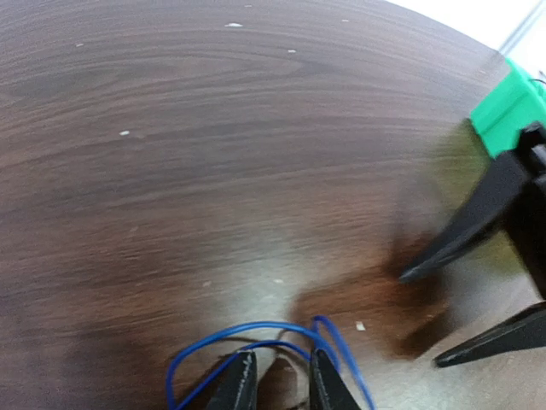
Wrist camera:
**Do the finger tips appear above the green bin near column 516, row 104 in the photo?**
No.

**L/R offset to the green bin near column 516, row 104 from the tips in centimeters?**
Measured left/right from the fingertips, the green bin sits 21.1 centimetres right.

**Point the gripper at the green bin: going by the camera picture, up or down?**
In the camera picture, the vertical way to aim at the green bin is up.

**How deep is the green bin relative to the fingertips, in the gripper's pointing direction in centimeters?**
Depth-wise, along the approach, the green bin lies in front of the fingers by 14.9 centimetres.

